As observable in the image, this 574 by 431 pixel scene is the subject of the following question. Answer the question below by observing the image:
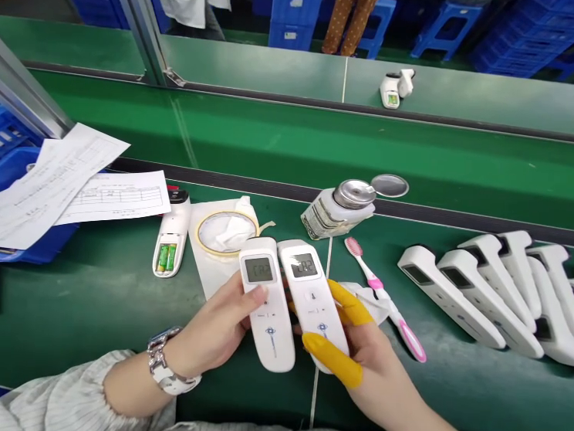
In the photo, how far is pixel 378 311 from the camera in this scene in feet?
1.01

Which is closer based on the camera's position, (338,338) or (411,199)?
(338,338)

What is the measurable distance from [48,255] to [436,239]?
531mm

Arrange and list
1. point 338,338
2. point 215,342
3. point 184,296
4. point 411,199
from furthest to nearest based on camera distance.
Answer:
point 411,199 → point 184,296 → point 338,338 → point 215,342

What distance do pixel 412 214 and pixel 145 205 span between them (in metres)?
0.39

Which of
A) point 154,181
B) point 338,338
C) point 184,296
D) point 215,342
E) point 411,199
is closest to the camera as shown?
point 215,342

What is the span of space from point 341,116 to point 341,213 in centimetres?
40.5

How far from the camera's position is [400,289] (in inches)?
13.54

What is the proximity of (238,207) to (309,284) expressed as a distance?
185mm

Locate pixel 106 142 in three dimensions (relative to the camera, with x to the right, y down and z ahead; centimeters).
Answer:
(-25.3, -13.6, 30.0)

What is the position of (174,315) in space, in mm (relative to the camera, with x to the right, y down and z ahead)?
(-132, 154, 272)

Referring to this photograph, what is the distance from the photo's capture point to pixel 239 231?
34.3 cm

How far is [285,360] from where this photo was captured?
8.55 inches

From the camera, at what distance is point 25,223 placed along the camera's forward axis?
0.24 meters

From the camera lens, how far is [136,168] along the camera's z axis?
1.233ft

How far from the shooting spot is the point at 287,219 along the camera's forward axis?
14.31 inches

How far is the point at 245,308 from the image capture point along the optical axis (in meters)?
0.19

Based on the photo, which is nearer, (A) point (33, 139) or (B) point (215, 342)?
(B) point (215, 342)

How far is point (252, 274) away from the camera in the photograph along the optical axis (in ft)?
0.75

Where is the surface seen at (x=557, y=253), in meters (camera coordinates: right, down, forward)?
(0.352, 0.065, 0.378)

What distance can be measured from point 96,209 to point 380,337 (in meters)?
0.35

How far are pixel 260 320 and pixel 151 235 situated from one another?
0.22 m

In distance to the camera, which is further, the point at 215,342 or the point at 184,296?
the point at 184,296
